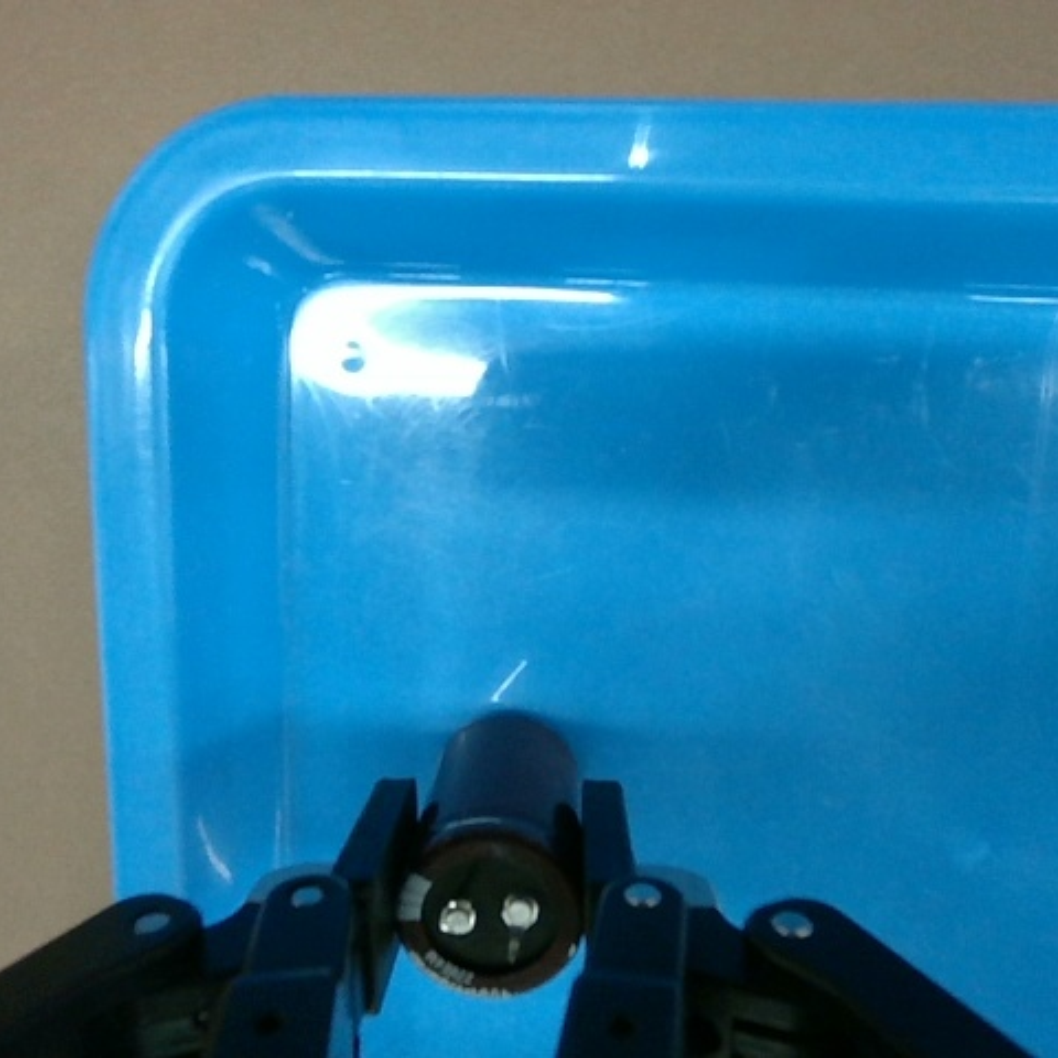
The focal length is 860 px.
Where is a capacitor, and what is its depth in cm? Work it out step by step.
Pixel: (490, 893)
Endpoints: (419, 854), (578, 854)
Size in pixels = 578 - 419 = 159 px
True size ≈ 2.5 cm
Distance from the camera = focal length × true size / size in pixels = 860 × 2.5 / 159 = 13.5 cm
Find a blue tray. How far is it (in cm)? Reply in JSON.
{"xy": [790, 450], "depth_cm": 16.2}
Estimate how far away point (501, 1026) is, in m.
0.191
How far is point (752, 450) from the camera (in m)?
0.162
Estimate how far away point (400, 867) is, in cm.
14.5
